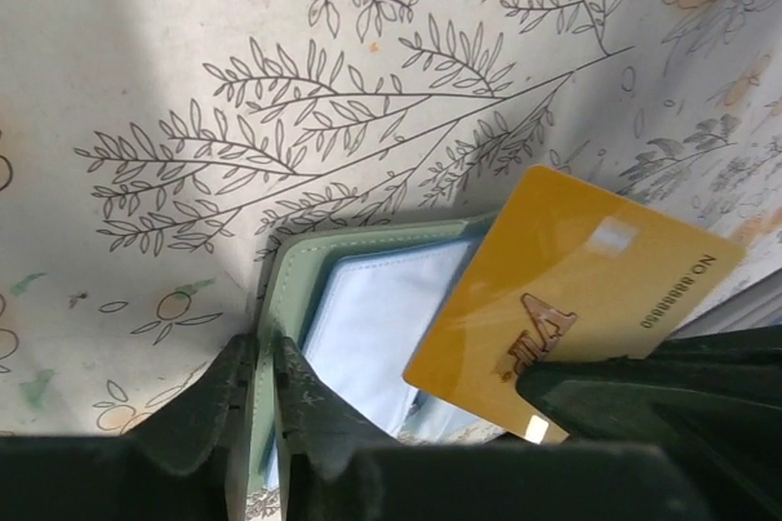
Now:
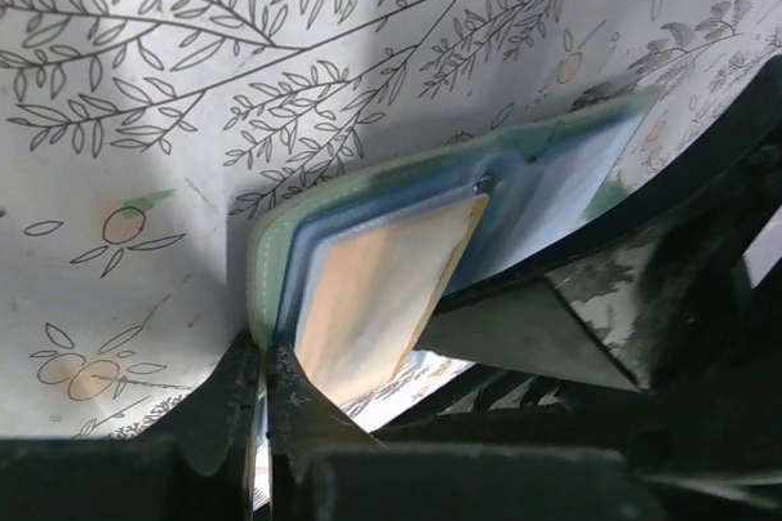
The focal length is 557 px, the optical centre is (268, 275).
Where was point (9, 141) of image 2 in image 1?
[96, 245]
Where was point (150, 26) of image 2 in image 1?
[202, 165]
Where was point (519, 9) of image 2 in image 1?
[505, 137]
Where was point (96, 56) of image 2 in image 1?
[162, 187]
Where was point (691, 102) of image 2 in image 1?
[694, 201]
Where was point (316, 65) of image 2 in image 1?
[330, 186]
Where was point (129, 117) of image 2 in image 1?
[183, 227]
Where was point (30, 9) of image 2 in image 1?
[120, 159]
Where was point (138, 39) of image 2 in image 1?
[193, 174]
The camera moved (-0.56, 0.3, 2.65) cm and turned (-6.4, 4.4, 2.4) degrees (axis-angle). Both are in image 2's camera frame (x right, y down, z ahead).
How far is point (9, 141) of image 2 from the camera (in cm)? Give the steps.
In image 1: (96, 245)
Lens distortion: small
Corrected for the turn = (96, 245) rotated by (6.4, -4.4, -2.4) degrees = (43, 189)
Parallax in y = 189 - 141 = 48 px
Pixels from centre = 189 - 275 = -86 px
Depth = (focal length × move down - pixels from centre × move ahead) / parallax = (557 × 0.3 - (-86) × 2.65) / 48 = (167.1 - (-227.9)) / 48 = 395 / 48 = 8.2 cm
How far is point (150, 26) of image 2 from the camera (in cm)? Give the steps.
In image 1: (202, 165)
Lens distortion: small
Corrected for the turn = (202, 165) rotated by (6.4, -4.4, -2.4) degrees = (149, 101)
Parallax in y = 101 - 26 = 75 px
Pixels from centre = 101 - 275 = -174 px
Depth = (focal length × move down - pixels from centre × move ahead) / parallax = (557 × 0.3 - (-174) × 2.65) / 75 = (167.1 - (-461.1)) / 75 = 628.2 / 75 = 8.4 cm
